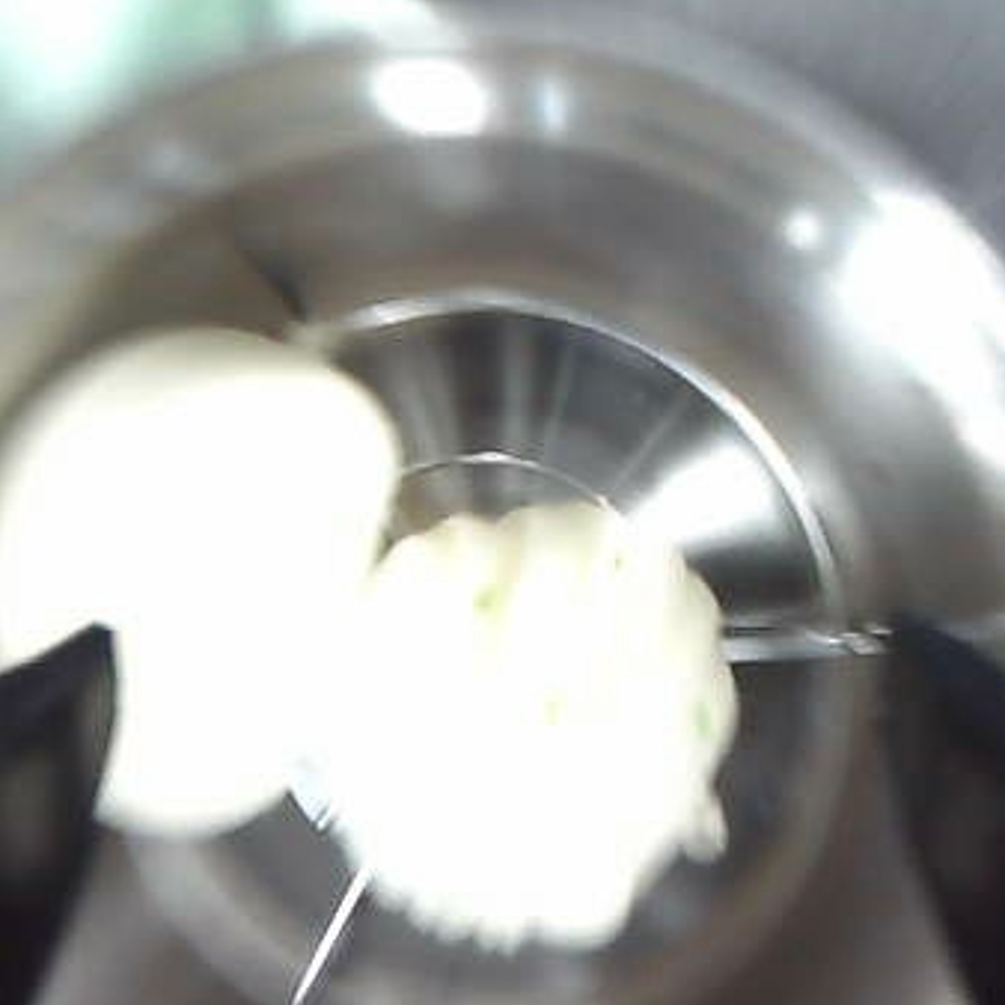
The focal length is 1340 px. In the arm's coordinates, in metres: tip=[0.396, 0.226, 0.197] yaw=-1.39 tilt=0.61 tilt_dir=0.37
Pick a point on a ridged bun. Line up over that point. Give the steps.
Ridged bun: at (548, 715)
Going straight down, the gripper lands at: (544, 658)
Offset right in the image: about 0.000 m
Offset up in the image: about -0.006 m
Image right, in the arm's axes = (cos(yaw), sin(yaw)) = (cos(-1.39), sin(-1.39)) = (0.180, -0.984)
Image up, in the arm's axes = (-sin(yaw), cos(yaw)) = (0.984, 0.180)
Move = offset right * image right + offset up * image up = 0.000 * (0.180, -0.984) + (-0.006) * (0.984, 0.180) = (-0.006, -0.001) m
Target = tip + move = (0.396, 0.226) + (-0.006, -0.001) = (0.390, 0.225) m
Length of the move = sqrt((-0.006)^2 + (-0.001)^2) = 0.006 m
Lined up before the move (within 0.02 m)? 0.006 < 0.02, so yes
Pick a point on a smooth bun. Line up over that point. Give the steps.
Smooth bun: at (188, 551)
Going straight down, the gripper lands at: (544, 658)
Offset right in the image: about -0.041 m
Offset up in the image: about 0.013 m
Image right, in the arm's axes = (cos(yaw), sin(yaw)) = (cos(-1.39), sin(-1.39)) = (0.180, -0.984)
Image up, in the arm's axes = (-sin(yaw), cos(yaw)) = (0.984, 0.180)
Move = offset right * image right + offset up * image up = -0.041 * (0.180, -0.984) + 0.013 * (0.984, 0.180) = (0.005, 0.043) m
Target = tip + move = (0.396, 0.226) + (0.005, 0.043) = (0.401, 0.269) m
Length of the move = sqrt(0.005^2 + 0.043^2) = 0.043 m
Lined up before the move (within 0.02 m)? 0.043 >= 0.02, so no
